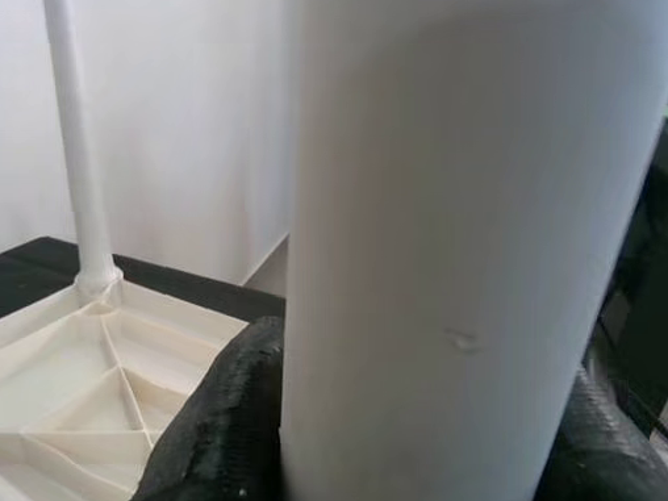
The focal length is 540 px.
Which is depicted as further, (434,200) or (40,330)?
(40,330)

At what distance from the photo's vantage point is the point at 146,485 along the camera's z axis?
58mm

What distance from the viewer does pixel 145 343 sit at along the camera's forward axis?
20.14 inches

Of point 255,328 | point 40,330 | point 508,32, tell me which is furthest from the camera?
point 40,330

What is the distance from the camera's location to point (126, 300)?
576mm

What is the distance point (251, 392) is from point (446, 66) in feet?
0.145

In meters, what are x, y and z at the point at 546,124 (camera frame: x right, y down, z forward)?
(0.020, -0.012, 0.051)

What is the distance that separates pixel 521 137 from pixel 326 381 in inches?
1.22

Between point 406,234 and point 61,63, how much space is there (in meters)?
0.551

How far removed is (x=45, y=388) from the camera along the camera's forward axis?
17.25 inches

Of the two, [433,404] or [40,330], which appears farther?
[40,330]

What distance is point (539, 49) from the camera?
49 millimetres

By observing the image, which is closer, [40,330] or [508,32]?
[508,32]

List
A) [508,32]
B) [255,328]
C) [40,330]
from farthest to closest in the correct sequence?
[40,330], [255,328], [508,32]

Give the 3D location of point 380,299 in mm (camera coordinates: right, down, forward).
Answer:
(5, 5, 57)

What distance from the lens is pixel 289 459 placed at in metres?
0.060

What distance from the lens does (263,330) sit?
0.081m

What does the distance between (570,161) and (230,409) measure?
0.153 ft

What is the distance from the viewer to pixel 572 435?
0.197ft

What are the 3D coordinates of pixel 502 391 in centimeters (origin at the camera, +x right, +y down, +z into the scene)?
(1.7, 1.4, 5.4)

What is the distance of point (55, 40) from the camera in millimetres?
500

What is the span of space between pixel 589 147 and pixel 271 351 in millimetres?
48
